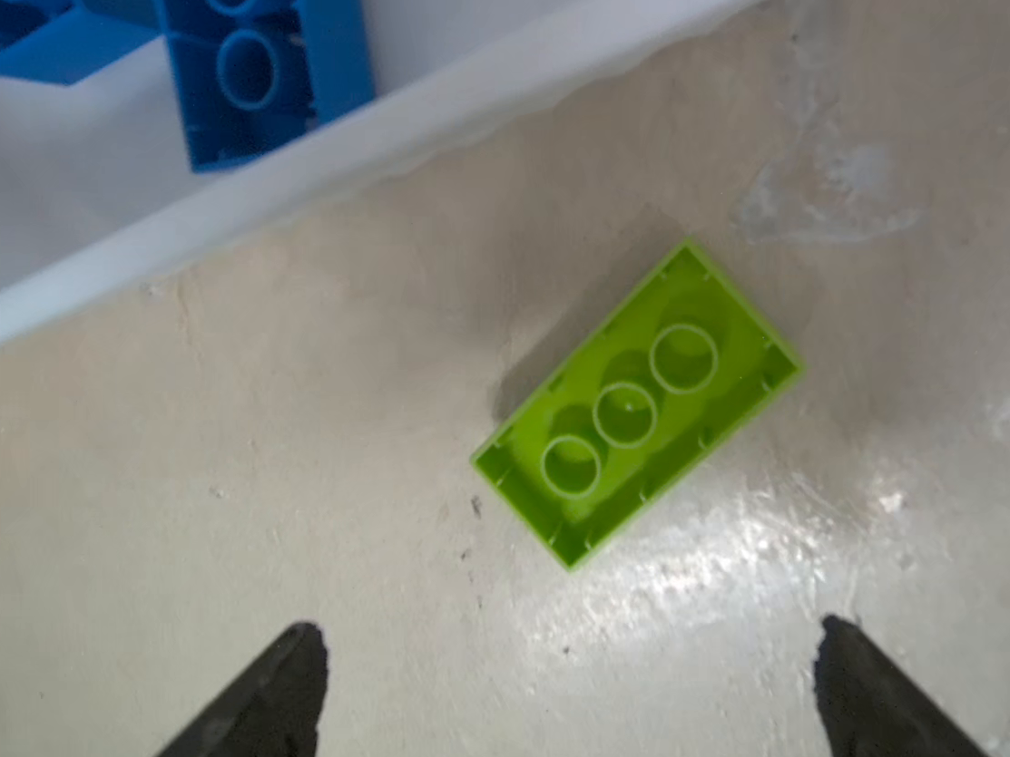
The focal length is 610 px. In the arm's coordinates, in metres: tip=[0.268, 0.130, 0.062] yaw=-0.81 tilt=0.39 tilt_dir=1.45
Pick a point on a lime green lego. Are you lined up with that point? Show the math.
Lime green lego: pixel (639, 403)
Where the gripper would land: (620, 545)
Gap right in the image ≈ 0.003 m
Gap up in the image ≈ 0.029 m
Image right, in the arm's axes = (cos(yaw), sin(yaw)) = (cos(-0.81), sin(-0.81)) = (0.689, -0.724)
Image up, in the arm's axes = (-sin(yaw), cos(yaw)) = (0.724, 0.689)
Move = gap right × image right + gap up × image up = 0.003 × (0.689, -0.724) + 0.029 × (0.724, 0.689) = (0.023, 0.018) m
Target = tip + move = (0.268, 0.130) + (0.023, 0.018) = (0.291, 0.148) m
Distance to move = √(0.023² + 0.018²) = 0.029 m
Lined up (within 0.02 m)? 0.029 ≥ 0.02, so no
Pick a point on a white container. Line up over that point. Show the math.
White container: pixel (372, 157)
Where the gripper would land: (620, 545)
Gap right in the image ≈ -0.018 m
Gap up in the image ≈ 0.071 m
Image right, in the arm's axes = (cos(yaw), sin(yaw)) = (cos(-0.81), sin(-0.81)) = (0.689, -0.724)
Image up, in the arm's axes = (-sin(yaw), cos(yaw)) = (0.724, 0.689)
Move = gap right × image right + gap up × image up = -0.018 × (0.689, -0.724) + 0.071 × (0.724, 0.689) = (0.039, 0.062) m
Target = tip + move = (0.268, 0.130) + (0.039, 0.062) = (0.307, 0.192) m
Distance to move = √(0.039² + 0.062²) = 0.073 m
Lined up already (within 0.02 m)? 0.073 ≥ 0.02, so no
